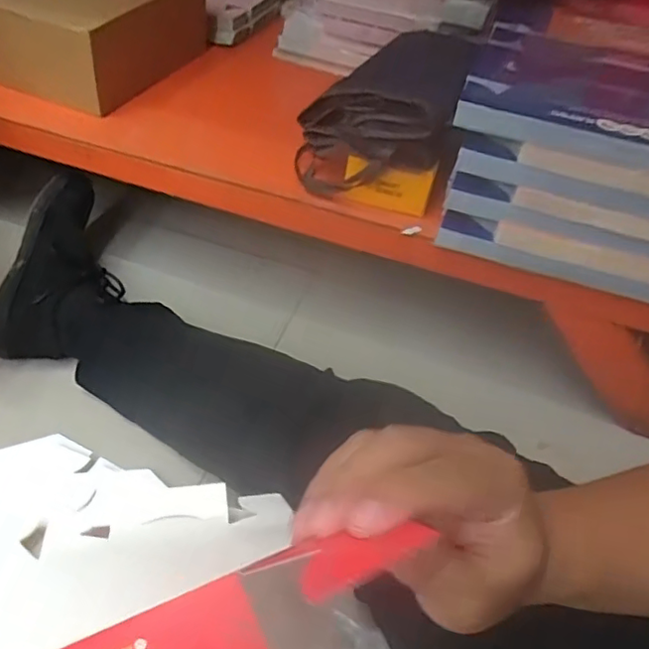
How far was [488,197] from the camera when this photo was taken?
59.9cm

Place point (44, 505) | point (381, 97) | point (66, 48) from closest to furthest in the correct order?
point (44, 505), point (381, 97), point (66, 48)

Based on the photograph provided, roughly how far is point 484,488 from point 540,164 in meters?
0.41

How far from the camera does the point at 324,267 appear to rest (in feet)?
2.93

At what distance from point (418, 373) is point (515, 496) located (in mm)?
553

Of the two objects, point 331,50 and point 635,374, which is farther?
point 331,50

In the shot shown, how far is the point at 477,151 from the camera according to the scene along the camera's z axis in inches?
22.69

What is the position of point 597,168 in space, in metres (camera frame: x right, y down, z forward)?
(0.231, -0.131, 0.556)

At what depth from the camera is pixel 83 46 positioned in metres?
0.68

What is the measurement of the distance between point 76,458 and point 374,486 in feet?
1.60

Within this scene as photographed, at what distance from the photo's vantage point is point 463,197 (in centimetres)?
60.7

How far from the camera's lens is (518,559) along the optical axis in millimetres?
249

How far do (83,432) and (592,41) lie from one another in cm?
70.5

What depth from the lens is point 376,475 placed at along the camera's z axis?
22.3cm

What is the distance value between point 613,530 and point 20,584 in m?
0.44

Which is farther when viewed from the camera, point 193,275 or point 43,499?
point 193,275

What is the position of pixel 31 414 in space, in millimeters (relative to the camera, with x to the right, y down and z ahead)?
(-338, 104, 645)

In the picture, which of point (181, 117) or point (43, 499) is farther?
point (181, 117)

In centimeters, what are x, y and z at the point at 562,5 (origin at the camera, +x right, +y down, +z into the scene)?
(27.7, -37.6, 78.2)

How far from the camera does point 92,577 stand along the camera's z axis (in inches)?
18.32

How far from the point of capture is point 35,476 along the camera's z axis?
577 millimetres

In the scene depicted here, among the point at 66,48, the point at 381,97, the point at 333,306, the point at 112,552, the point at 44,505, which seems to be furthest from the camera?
the point at 333,306

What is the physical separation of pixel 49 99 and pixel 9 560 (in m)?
0.56
